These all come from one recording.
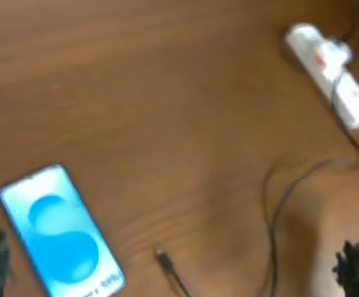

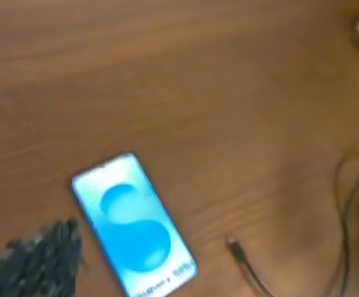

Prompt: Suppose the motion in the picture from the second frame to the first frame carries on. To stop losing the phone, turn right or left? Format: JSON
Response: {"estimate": "left"}

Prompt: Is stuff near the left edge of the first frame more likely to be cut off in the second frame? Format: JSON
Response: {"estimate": "no"}

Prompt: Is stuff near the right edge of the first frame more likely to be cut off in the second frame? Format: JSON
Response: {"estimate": "yes"}

